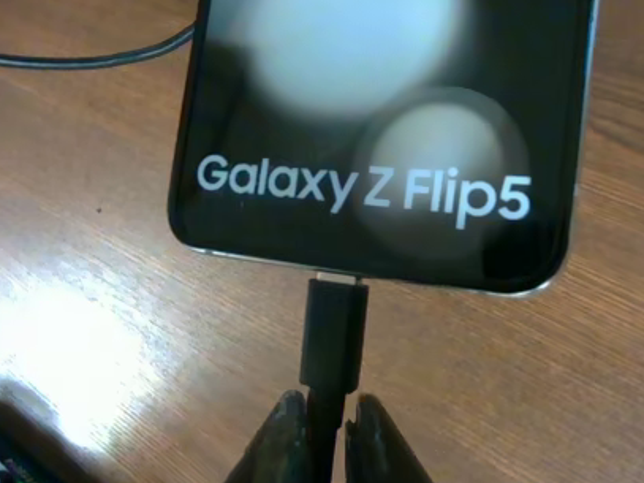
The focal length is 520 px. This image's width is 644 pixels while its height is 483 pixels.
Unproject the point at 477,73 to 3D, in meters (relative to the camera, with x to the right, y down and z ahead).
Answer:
(0.026, -0.028, 0.085)

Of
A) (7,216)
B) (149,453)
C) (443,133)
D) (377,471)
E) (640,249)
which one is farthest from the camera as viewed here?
(7,216)

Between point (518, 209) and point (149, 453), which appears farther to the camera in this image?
point (149, 453)

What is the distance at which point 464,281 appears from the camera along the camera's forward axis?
0.082 meters

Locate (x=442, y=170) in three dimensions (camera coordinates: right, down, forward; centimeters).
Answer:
(2.0, -1.2, 8.4)

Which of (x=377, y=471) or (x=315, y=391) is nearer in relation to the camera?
(x=377, y=471)

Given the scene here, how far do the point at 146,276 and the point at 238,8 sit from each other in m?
0.277

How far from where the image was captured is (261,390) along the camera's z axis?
306 mm

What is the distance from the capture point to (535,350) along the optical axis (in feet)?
0.850

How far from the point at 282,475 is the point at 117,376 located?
0.312 m

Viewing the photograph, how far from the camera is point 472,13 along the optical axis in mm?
86

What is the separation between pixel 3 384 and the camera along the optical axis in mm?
375

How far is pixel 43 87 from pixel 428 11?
1.359 feet

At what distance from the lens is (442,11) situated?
8.7cm

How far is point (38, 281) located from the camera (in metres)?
0.379

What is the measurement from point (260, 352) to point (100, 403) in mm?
121

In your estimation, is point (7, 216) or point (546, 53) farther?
point (7, 216)

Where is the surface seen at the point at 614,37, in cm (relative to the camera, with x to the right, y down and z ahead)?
(16.0, -11.1, 27.2)

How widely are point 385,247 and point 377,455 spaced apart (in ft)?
0.106

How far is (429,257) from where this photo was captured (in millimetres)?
84

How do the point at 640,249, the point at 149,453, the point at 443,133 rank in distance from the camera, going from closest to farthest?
the point at 443,133, the point at 640,249, the point at 149,453

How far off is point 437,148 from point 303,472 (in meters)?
0.055

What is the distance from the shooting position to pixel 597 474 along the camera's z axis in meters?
0.241
